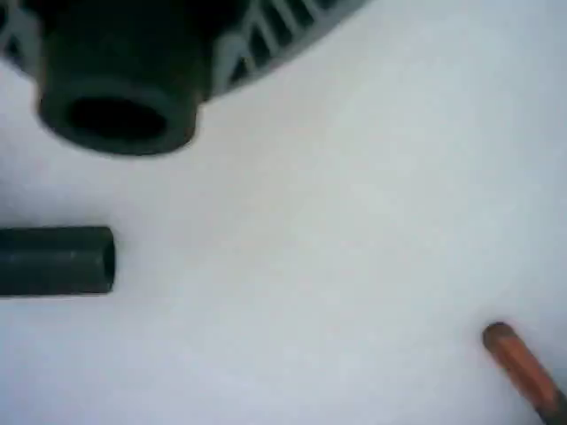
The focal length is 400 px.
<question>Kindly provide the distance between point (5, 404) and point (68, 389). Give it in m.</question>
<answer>0.029m</answer>
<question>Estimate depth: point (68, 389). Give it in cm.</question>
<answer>19.0cm</answer>
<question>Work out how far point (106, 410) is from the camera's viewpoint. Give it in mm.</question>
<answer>186mm</answer>
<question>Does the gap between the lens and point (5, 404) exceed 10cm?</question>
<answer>yes</answer>
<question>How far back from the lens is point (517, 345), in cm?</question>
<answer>19.2cm</answer>
